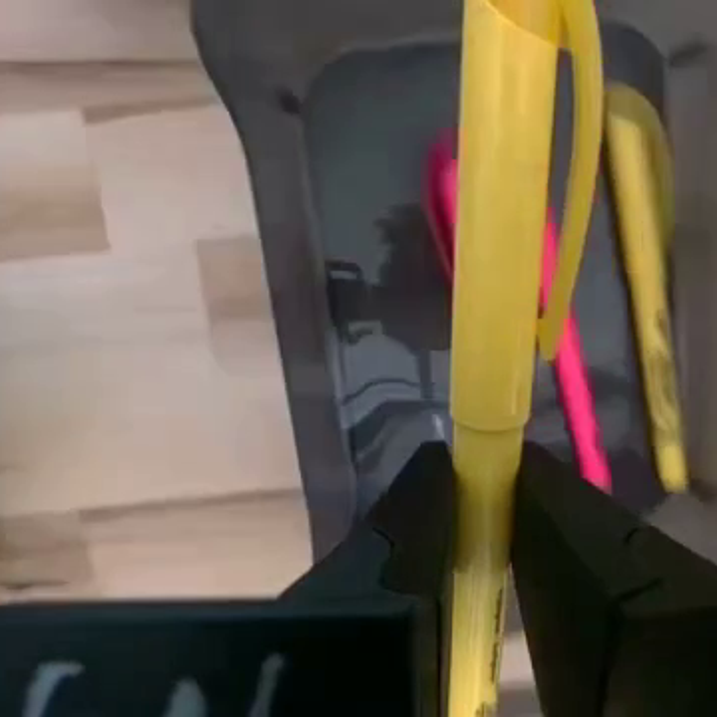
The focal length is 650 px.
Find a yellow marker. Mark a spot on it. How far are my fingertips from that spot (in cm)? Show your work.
Where the fingertips would meet: at (485, 477), depth ≈ 11.0 cm
Yellow marker: at (634, 130), depth ≈ 20.0 cm
Ahead = object depth - fingertip depth = 20.0 - 11.0 = 9.0 cm
Right of the fingertips ≈ 5.5 cm
Down from the fingertips ≈ -9.2 cm
Distance = sqrt(ahead^2 + right^2 + down^2) = sqrt(9.0^2 + 5.5^2 + (-9.2)^2) = 14.0 cm
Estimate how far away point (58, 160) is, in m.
0.209
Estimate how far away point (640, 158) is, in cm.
20.2
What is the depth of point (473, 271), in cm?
8.0
